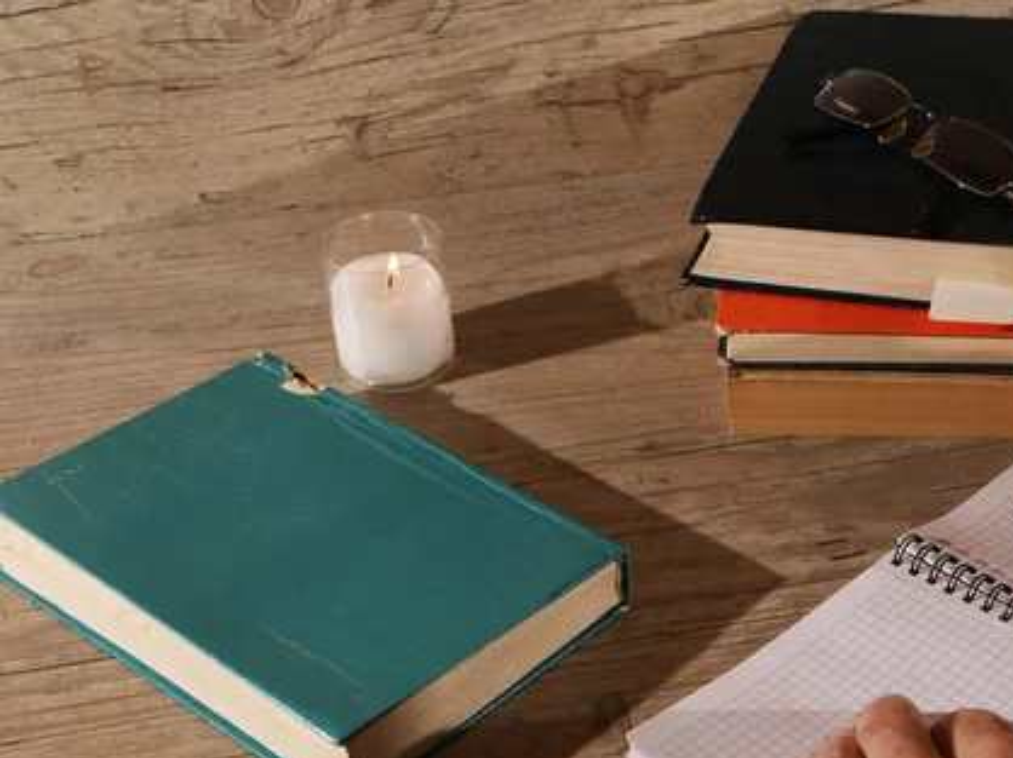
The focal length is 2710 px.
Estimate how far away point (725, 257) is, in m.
1.07
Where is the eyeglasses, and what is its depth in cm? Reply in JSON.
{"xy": [929, 136], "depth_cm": 108.5}
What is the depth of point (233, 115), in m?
1.29
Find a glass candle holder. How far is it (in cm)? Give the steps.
Pixel: (388, 299)
Endpoints: (374, 214), (405, 388)
Size in the image = √((405 − 374)² + (388 − 214)²) = 177 px
Physical size ≈ 7.1 cm
Depth = focal length × physical size ÷ size in the image = 2710 × 7.1 ÷ 177 = 108.7 cm
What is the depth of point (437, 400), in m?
1.10
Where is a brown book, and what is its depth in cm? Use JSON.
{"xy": [895, 403], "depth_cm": 106.8}
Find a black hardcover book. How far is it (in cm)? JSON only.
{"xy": [888, 182], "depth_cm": 108.0}
